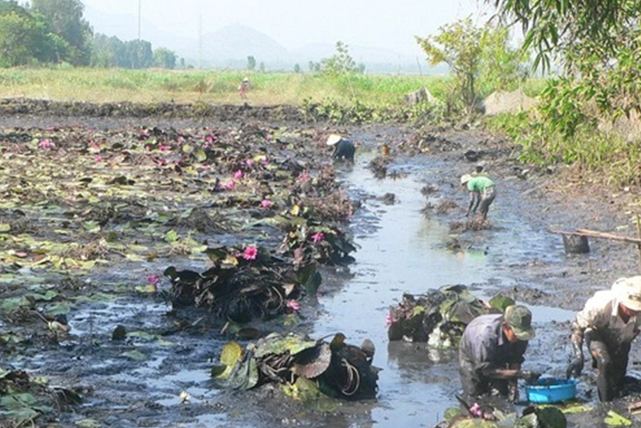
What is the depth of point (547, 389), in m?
8.070
